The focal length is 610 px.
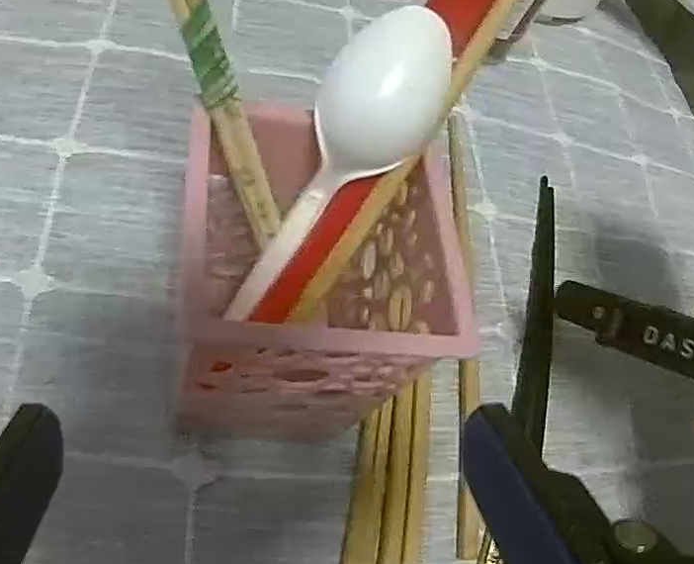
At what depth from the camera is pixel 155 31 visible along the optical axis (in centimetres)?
29.9

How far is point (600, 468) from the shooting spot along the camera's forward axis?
266 mm

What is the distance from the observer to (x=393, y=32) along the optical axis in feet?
0.516

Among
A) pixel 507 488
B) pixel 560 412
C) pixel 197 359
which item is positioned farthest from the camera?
pixel 560 412

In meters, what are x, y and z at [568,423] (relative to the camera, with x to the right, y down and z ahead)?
(0.107, 0.067, 0.272)

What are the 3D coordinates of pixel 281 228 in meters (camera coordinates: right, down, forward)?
(-0.020, -0.017, 0.186)

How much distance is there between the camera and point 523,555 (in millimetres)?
88

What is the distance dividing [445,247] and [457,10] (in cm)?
6.9

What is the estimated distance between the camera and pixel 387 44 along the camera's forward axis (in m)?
0.156

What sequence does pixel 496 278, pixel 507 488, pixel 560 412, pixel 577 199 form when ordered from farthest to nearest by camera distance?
pixel 577 199 > pixel 496 278 > pixel 560 412 > pixel 507 488

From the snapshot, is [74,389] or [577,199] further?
[577,199]

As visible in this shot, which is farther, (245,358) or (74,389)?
(74,389)

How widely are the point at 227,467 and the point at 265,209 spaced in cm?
9.7

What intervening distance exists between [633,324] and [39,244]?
235 mm

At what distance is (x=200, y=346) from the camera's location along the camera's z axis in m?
0.135

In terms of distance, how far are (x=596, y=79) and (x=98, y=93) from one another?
355 millimetres

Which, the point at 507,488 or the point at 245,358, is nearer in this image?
the point at 507,488

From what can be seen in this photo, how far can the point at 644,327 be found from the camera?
0.207 metres

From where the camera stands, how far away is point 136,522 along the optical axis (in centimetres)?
19.2

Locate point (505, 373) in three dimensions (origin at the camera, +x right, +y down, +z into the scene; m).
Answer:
(0.074, 0.042, 0.274)

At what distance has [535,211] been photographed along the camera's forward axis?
33.2 cm

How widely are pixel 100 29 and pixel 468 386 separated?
0.852ft
